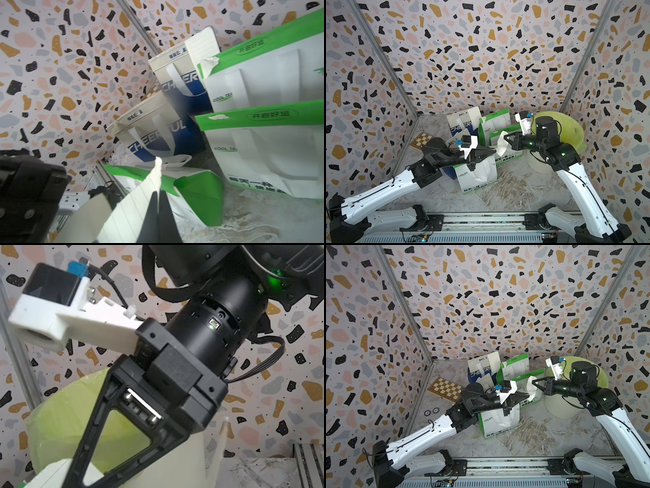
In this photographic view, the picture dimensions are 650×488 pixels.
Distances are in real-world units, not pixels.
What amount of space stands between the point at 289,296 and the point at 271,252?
37 mm

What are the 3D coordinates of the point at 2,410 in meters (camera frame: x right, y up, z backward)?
(-0.401, -0.103, -0.784)

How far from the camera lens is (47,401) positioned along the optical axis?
490 mm

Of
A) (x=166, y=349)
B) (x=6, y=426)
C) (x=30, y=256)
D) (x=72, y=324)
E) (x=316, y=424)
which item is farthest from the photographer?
(x=6, y=426)

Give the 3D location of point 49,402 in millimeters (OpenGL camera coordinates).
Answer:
(-181, -55, -490)

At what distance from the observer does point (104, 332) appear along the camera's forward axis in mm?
189

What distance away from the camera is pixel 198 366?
0.515 ft

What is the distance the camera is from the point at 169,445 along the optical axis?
0.563 ft

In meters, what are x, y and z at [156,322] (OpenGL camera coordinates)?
(-0.002, 0.024, -0.160)

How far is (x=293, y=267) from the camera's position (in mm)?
191

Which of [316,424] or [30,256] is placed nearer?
[316,424]

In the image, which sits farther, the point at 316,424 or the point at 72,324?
the point at 316,424

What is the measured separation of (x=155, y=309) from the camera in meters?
0.686

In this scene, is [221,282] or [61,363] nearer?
[221,282]

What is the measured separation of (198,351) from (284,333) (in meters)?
0.499

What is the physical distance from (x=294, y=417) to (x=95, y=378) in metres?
0.496

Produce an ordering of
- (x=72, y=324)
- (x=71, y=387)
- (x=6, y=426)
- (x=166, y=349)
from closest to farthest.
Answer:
(x=166, y=349)
(x=72, y=324)
(x=71, y=387)
(x=6, y=426)

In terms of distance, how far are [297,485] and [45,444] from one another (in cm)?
51.8

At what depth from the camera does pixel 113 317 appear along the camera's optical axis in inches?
7.21

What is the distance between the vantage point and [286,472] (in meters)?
0.614

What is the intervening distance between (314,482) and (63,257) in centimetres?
77.8

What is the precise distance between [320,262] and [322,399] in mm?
552

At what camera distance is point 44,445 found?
14.85 inches
